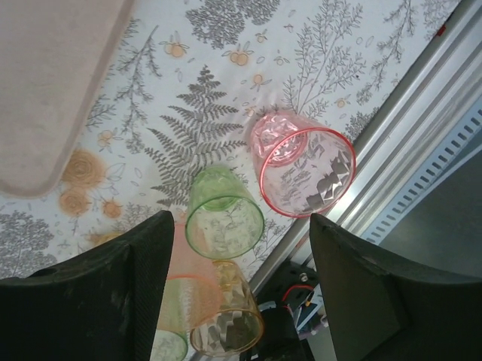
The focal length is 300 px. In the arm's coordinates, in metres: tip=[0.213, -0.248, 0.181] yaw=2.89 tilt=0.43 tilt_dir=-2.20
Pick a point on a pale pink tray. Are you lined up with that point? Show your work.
Pale pink tray: at (59, 43)
Spot straight below the gripper: (213, 124)
Gap right in the image ≈ -0.125 m
Gap up in the image ≈ 0.078 m
Image right, in the arm's axes = (cos(yaw), sin(yaw)) = (cos(2.89), sin(2.89)) = (-0.969, 0.249)
Image up, in the arm's axes = (-sin(yaw), cos(yaw)) = (-0.249, -0.969)
Move = gap right × image right + gap up × image up = -0.125 × (-0.969, 0.249) + 0.078 × (-0.249, -0.969) = (0.102, -0.107) m
Target = tip + move = (0.213, -0.248) + (0.102, -0.107) = (0.315, -0.355) m
Distance to move = √(0.102² + (-0.107)²) = 0.148 m
Lined up (within 0.02 m)? 0.148 ≥ 0.02, so no
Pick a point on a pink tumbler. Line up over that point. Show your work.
Pink tumbler: at (303, 159)
Spot straight below the gripper: (213, 124)
Gap right in the image ≈ 0.099 m
Gap up in the image ≈ -0.045 m
Image right, in the arm's axes = (cos(yaw), sin(yaw)) = (cos(2.89), sin(2.89)) = (-0.969, 0.249)
Image up, in the arm's axes = (-sin(yaw), cos(yaw)) = (-0.249, -0.969)
Move = gap right × image right + gap up × image up = 0.099 × (-0.969, 0.249) + (-0.045) × (-0.249, -0.969) = (-0.085, 0.068) m
Target = tip + move = (0.213, -0.248) + (-0.085, 0.068) = (0.128, -0.180) m
Distance to move = √((-0.085)² + 0.068²) = 0.109 m
Already lined up (within 0.02 m)? 0.109 ≥ 0.02, so no
